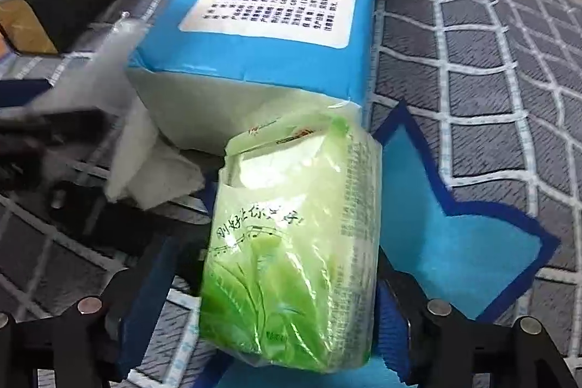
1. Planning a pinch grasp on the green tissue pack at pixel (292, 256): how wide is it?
4.9 cm
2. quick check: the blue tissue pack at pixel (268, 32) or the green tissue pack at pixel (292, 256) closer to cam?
the green tissue pack
